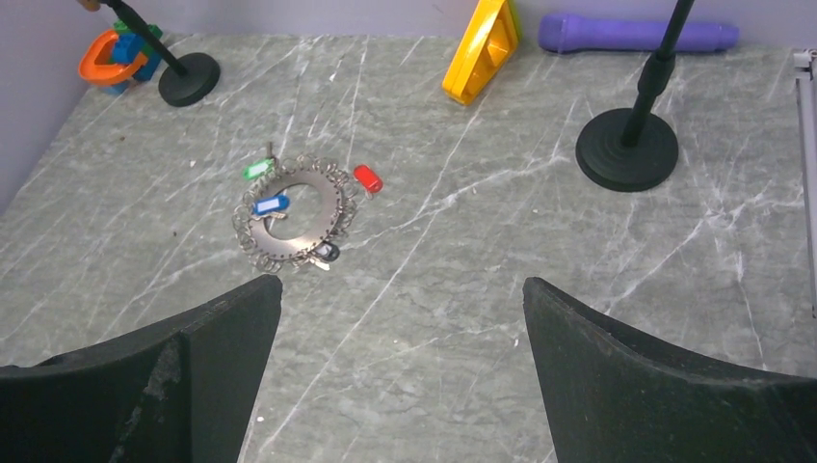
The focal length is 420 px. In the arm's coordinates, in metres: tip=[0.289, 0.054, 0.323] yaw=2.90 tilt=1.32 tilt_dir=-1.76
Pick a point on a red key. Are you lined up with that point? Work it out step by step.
Red key: pixel (367, 177)
Going straight down, the gripper lands at: (480, 377)
Gap right in the image ≈ -0.131 m
Gap up in the image ≈ 0.253 m
Image right, in the arm's axes = (cos(yaw), sin(yaw)) = (cos(2.90), sin(2.90)) = (-0.971, 0.239)
Image up, in the arm's axes = (-sin(yaw), cos(yaw)) = (-0.239, -0.971)
Move = gap right × image right + gap up × image up = -0.131 × (-0.971, 0.239) + 0.253 × (-0.239, -0.971) = (0.067, -0.277) m
Target = tip + move = (0.289, 0.054) + (0.067, -0.277) = (0.356, -0.223) m
Distance to move = √(0.067² + (-0.277)²) = 0.285 m
Lined up (within 0.02 m)? 0.285 ≥ 0.02, so no
